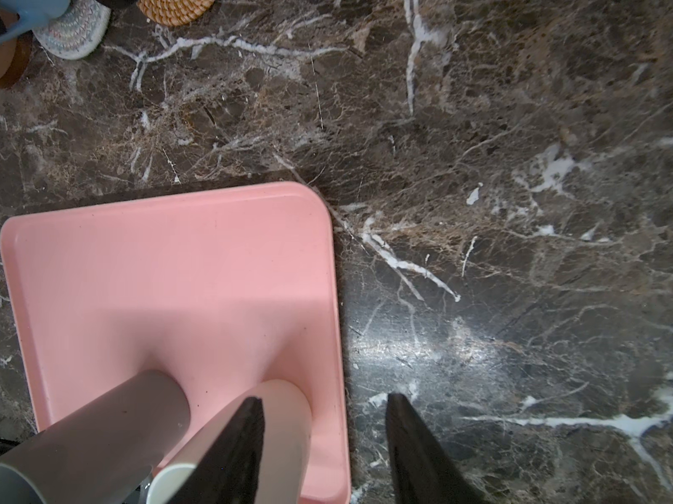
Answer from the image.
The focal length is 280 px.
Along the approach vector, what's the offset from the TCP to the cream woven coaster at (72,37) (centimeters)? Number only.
25.4
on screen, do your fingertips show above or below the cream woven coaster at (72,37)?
below
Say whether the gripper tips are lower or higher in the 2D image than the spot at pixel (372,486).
higher
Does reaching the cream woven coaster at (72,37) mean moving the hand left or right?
left
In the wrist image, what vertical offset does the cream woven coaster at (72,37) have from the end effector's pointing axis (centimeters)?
up 13.4
